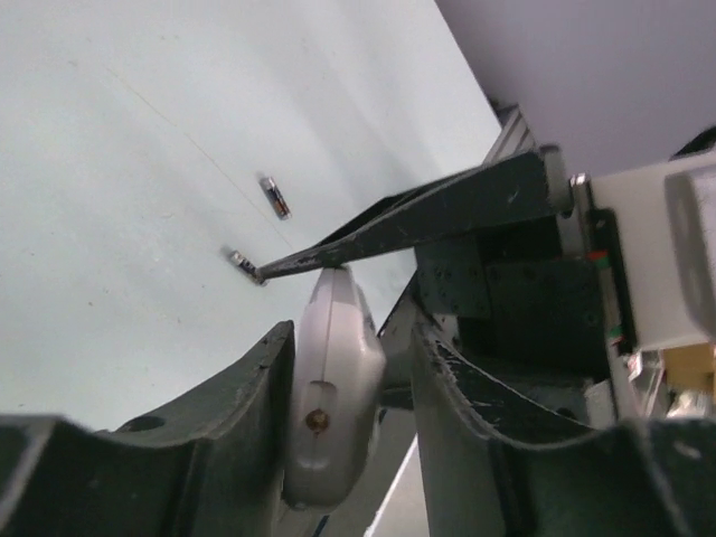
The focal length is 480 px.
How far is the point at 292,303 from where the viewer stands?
0.466 m

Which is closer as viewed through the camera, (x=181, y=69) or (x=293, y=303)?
(x=181, y=69)

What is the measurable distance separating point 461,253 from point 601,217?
0.059 metres

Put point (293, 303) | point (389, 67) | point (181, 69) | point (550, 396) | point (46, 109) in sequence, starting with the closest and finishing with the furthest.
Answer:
point (550, 396) → point (46, 109) → point (181, 69) → point (293, 303) → point (389, 67)

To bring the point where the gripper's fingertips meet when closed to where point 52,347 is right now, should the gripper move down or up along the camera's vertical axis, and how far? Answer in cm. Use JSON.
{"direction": "down", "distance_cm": 3.5}

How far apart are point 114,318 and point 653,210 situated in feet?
1.147

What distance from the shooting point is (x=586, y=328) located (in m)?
0.157

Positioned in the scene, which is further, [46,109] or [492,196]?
[46,109]

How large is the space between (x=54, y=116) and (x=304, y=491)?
1.152 feet

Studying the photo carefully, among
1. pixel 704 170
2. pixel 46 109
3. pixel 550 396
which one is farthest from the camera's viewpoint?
pixel 46 109

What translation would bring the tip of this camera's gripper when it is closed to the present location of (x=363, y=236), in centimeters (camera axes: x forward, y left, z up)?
(3.4, -0.3, 3.1)

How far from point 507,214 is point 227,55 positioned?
375 millimetres

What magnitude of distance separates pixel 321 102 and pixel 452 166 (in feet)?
0.742

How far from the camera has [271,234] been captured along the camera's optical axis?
1.499ft

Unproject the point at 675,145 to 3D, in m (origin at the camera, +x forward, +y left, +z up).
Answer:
(0.697, -0.463, 0.179)

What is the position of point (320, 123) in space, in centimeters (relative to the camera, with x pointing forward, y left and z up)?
(50.9, 4.0, 15.3)

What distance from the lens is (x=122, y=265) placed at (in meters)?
0.365

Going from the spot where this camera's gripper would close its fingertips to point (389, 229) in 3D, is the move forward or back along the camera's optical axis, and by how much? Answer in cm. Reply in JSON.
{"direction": "forward", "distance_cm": 3.0}

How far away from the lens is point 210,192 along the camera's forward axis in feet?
1.375

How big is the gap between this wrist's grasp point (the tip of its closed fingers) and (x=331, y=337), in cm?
3.8

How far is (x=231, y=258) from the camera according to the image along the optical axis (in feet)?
1.395

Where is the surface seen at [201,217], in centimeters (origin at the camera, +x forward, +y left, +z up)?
(41.1, 13.3, 4.3)

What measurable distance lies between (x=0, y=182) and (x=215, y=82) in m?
0.192

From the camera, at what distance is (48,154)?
0.338m

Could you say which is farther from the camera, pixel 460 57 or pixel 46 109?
pixel 460 57

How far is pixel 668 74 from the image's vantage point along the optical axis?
0.637 metres

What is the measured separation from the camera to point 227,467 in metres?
0.066
